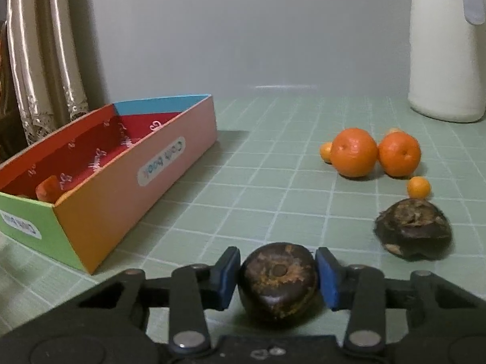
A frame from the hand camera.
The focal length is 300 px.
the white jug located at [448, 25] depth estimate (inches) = 12.1
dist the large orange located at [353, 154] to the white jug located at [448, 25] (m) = 0.255
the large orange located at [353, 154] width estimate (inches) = 1.6
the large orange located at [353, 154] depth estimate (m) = 0.246
